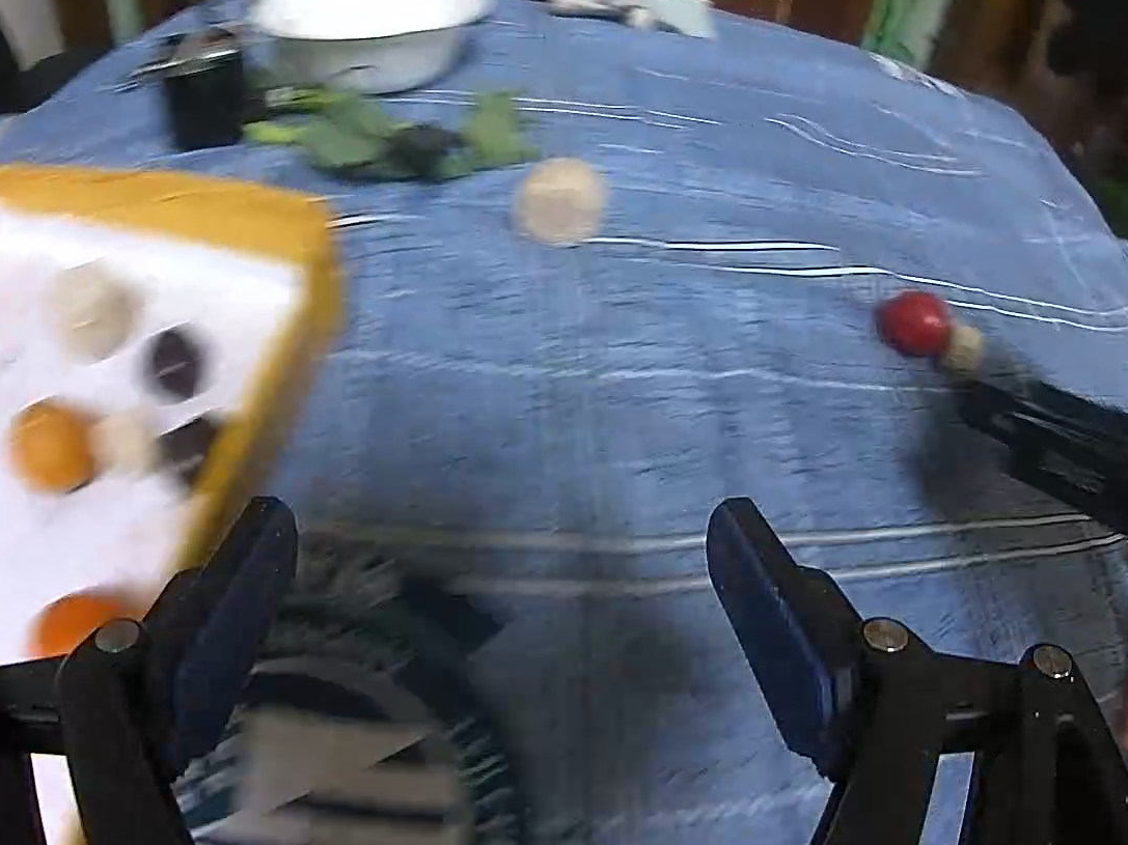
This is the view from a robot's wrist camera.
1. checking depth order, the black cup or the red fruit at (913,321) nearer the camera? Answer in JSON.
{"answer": "red fruit"}
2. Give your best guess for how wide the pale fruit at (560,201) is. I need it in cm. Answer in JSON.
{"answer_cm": 3.6}
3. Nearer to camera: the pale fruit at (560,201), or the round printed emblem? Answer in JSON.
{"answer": "round printed emblem"}
